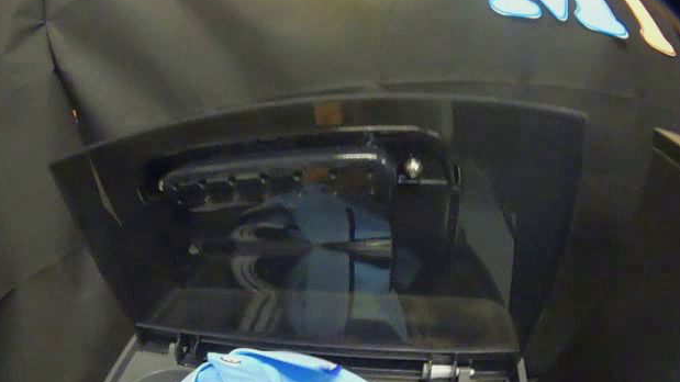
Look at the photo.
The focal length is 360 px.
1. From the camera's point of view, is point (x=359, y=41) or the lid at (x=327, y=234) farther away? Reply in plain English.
The more distant is point (x=359, y=41).
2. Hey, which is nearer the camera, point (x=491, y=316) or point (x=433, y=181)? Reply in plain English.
Closer: point (x=433, y=181)
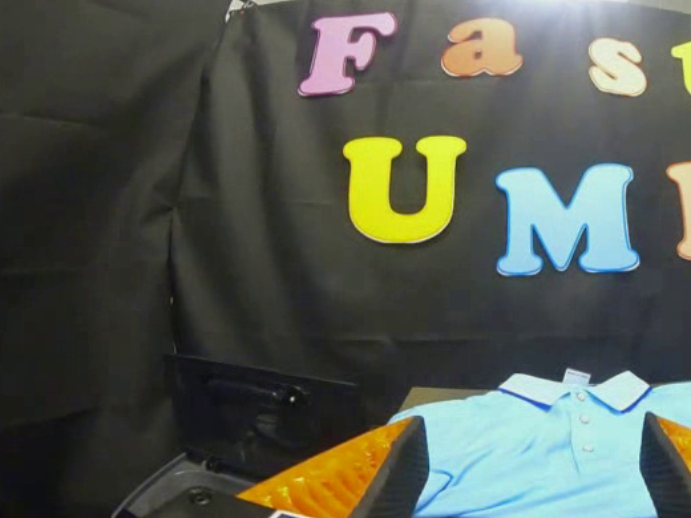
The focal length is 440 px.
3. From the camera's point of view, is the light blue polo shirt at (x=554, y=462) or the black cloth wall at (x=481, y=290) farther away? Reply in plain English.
The more distant is the black cloth wall.
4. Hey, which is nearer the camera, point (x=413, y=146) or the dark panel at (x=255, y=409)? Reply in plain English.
Closer: the dark panel at (x=255, y=409)
